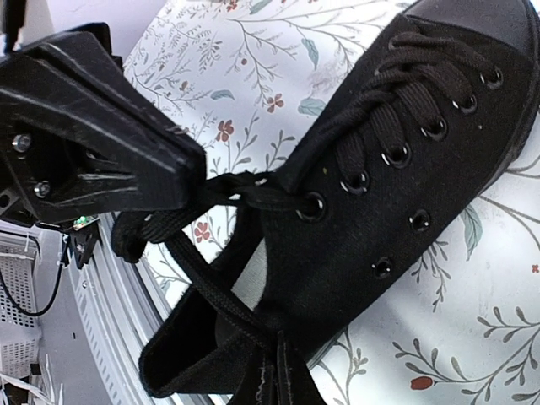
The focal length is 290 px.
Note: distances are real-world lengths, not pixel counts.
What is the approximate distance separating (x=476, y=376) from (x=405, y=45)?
145 mm

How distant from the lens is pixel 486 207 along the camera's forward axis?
4.11 inches

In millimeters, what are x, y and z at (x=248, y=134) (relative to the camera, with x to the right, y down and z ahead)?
(-16, -46, 196)

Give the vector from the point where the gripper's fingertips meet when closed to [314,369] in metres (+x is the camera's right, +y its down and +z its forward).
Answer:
(0.021, 0.036, 0.039)

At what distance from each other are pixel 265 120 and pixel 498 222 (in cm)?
15.3

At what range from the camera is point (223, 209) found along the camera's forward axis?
194mm

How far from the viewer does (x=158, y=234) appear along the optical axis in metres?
0.08

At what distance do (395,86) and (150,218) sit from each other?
92mm

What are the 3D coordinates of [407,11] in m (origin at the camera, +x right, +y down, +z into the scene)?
(0.066, -0.091, 0.107)

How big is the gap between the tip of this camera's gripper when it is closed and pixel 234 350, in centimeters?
1.5

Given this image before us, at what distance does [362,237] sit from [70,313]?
432 mm

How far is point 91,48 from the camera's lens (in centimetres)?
7.8

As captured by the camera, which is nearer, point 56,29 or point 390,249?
point 390,249

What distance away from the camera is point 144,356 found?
9.8 cm

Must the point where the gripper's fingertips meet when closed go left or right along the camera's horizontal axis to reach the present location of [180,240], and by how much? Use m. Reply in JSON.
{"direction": "left", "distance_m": 0.029}

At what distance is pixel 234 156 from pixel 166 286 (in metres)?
0.12

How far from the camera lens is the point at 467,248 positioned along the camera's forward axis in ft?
0.35

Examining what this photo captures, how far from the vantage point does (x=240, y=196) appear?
0.289 feet

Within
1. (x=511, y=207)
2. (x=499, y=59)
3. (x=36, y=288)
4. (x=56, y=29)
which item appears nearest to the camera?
(x=499, y=59)

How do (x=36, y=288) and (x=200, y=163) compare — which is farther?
(x=36, y=288)

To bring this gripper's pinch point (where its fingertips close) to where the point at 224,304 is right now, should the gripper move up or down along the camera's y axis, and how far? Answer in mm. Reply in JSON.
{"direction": "up", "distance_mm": 21}

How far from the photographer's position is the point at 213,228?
0.640 feet

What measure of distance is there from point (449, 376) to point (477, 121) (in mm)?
108

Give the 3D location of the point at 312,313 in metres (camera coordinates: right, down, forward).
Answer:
(0.014, 0.039, 0.094)

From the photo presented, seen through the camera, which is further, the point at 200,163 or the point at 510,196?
the point at 510,196

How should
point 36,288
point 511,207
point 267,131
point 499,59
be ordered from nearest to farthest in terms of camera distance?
point 499,59, point 511,207, point 267,131, point 36,288

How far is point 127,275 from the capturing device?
0.25 meters
